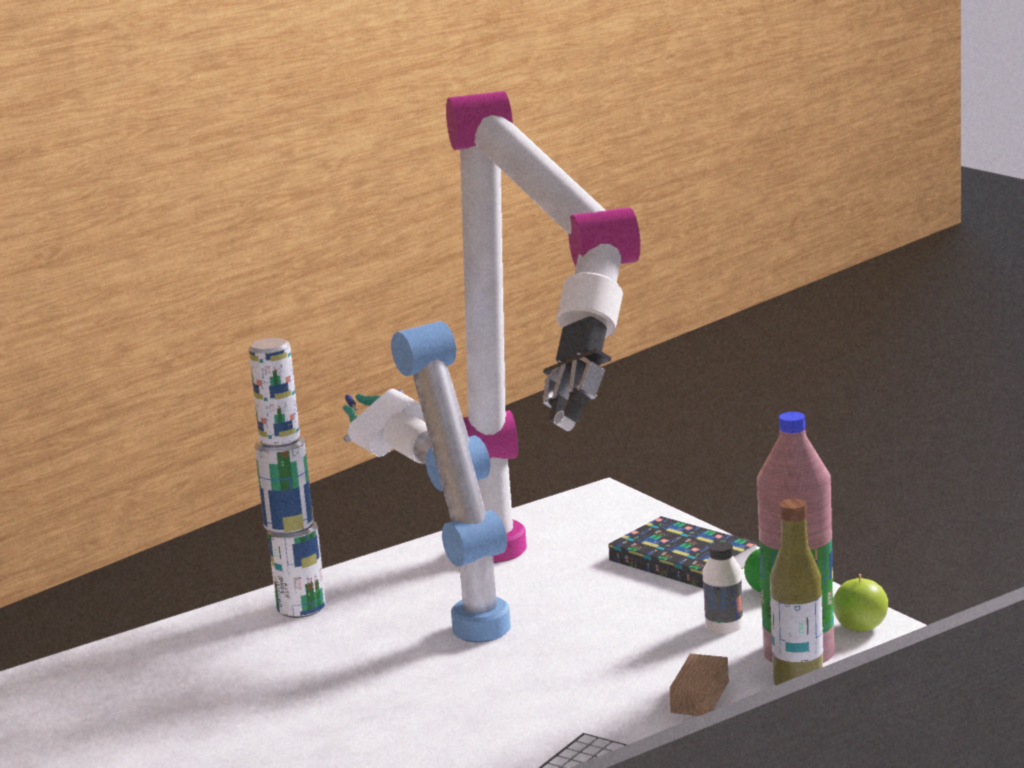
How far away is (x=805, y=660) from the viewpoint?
2.50 metres

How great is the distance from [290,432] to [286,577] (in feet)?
0.67

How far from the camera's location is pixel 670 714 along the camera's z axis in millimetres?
2479

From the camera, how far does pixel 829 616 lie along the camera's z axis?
256.5 cm

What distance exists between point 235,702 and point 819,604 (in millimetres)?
722

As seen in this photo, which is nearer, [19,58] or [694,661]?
[694,661]

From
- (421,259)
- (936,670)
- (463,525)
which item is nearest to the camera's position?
(936,670)

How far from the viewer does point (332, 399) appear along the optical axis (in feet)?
18.79

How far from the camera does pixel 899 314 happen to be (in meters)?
6.77

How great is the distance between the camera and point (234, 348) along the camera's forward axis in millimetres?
5454

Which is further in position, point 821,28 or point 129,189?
point 821,28

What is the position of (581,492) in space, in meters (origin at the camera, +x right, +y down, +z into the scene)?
(0.104, 0.163, 3.152)

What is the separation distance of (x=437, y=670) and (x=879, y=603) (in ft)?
1.83

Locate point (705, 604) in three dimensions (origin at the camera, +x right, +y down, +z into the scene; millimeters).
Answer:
(246, 280, 2675)

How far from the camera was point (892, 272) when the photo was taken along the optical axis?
7.22 m

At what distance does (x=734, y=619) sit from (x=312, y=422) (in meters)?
3.14

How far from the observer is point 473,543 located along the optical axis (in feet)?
8.70

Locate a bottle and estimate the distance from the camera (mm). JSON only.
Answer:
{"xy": [722, 590], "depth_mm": 2650}
